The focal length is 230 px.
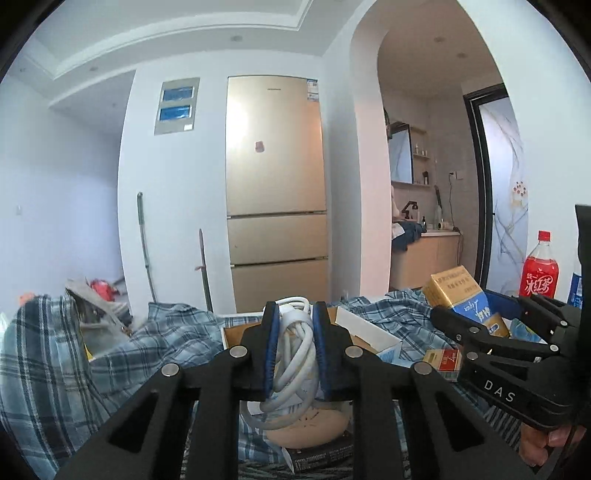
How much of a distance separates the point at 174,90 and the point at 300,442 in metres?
2.082

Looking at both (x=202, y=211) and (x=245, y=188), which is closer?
(x=245, y=188)

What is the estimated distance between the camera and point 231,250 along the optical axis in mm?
1112

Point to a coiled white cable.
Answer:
(294, 351)

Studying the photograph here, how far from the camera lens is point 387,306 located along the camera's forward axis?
47.3 centimetres

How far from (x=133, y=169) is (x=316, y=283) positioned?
1570 millimetres

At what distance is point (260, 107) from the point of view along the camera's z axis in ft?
3.380

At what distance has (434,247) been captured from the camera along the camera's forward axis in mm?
1486

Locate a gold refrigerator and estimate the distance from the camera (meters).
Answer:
[277,192], 1.124 meters

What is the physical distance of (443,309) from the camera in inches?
5.53

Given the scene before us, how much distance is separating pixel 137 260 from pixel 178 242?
0.390 m

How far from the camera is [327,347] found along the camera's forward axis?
0.264 feet

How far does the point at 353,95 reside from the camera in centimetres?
120.6

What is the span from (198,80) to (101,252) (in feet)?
8.777

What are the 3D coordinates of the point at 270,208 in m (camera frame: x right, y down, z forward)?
(-0.124, -0.203, 1.128)

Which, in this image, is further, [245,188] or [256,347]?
[245,188]

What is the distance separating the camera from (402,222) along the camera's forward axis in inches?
57.51

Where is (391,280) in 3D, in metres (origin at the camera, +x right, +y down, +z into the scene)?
(0.710, 0.233, 1.566)

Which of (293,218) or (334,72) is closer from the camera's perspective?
(293,218)
